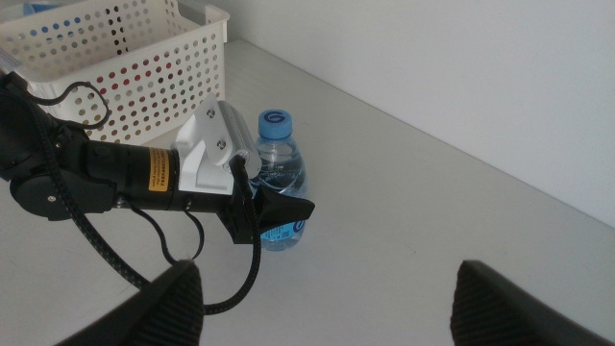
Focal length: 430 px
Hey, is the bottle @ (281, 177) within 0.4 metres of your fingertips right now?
yes
